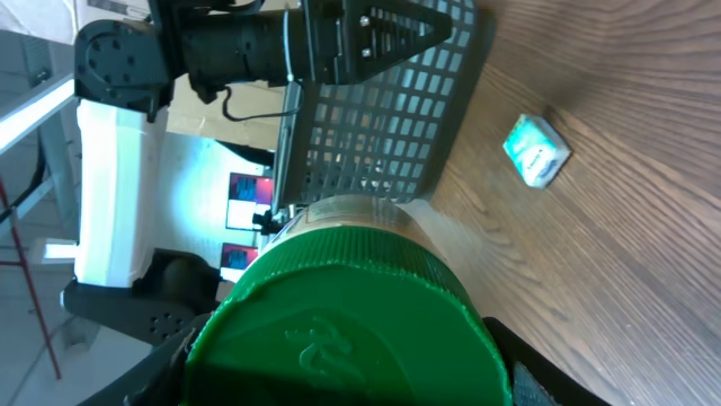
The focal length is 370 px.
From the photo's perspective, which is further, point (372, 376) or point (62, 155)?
point (62, 155)

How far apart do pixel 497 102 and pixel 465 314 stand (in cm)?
50.2

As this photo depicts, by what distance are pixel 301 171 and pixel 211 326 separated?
50.4 centimetres

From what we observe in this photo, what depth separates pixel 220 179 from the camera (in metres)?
3.51

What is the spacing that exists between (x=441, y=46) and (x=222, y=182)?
3.32m

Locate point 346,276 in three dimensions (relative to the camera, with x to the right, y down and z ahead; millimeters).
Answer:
(-2, 14, 69)

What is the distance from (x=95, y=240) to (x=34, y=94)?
11.687 feet

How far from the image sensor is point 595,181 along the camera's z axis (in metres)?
0.35

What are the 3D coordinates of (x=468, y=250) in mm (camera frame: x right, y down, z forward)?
(162, 73, 536)

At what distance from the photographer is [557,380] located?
6.1 cm

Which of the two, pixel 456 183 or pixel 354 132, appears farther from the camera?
pixel 456 183

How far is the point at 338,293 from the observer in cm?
7.0

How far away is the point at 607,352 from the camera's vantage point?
314 mm

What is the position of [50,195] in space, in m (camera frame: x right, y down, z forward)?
(-3.012, -0.055, 3.550)

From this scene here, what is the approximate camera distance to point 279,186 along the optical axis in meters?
0.58

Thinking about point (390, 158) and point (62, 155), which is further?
point (62, 155)

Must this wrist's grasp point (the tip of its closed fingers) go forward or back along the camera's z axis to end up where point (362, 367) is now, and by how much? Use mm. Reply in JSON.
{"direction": "back", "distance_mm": 23}

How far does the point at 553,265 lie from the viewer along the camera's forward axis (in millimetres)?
383

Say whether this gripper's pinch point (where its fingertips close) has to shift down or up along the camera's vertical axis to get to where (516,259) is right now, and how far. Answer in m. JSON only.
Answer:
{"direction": "down", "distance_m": 0.035}

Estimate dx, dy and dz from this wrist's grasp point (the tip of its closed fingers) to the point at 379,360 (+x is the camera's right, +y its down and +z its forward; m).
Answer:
(0.004, -0.004, -0.023)

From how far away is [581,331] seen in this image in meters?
0.34

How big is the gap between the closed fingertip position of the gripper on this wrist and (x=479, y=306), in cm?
44.4

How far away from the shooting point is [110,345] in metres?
4.35

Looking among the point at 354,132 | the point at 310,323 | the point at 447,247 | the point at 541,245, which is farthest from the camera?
the point at 447,247

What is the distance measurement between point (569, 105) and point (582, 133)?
4.0 cm

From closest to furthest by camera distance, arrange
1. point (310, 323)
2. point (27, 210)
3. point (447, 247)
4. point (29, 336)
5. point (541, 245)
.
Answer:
point (310, 323), point (541, 245), point (447, 247), point (27, 210), point (29, 336)

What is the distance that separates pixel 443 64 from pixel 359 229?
507 mm
